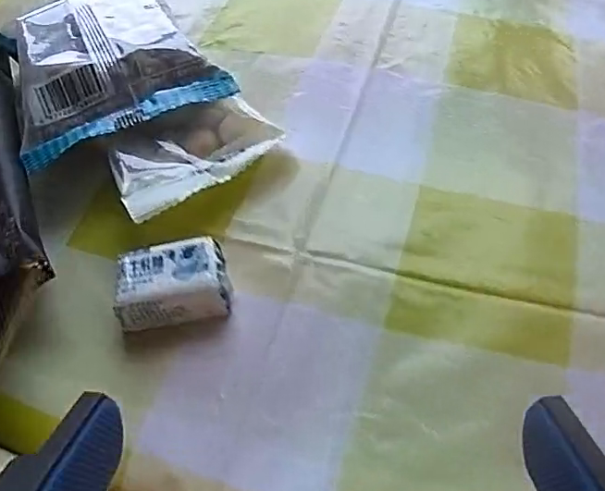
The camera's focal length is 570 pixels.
Operator: I want to know how far the spot at (516,256) is from the camera. Answer in a sentence.
Robot: From the viewpoint of this photo, the spot at (516,256) is 0.172 m away.
Operator: the depth at the spot at (123,405)? Answer in a sentence.
Robot: The spot at (123,405) sits 0.155 m from the camera.
Operator: Which is closer to where the photo was taken from, the spot at (71,361) or the spot at (113,78)? Answer in a sentence.
Robot: For the spot at (71,361) versus the spot at (113,78), closer to the camera is the spot at (71,361).
Operator: Let me check the distance from the spot at (132,362) to the spot at (592,369). Answer in a sentence.
Robot: Taking depth into account, the spot at (132,362) and the spot at (592,369) are 0.136 m apart.
Operator: Say the depth of the spot at (132,362). Answer in a sentence.
Robot: The spot at (132,362) sits 0.162 m from the camera.
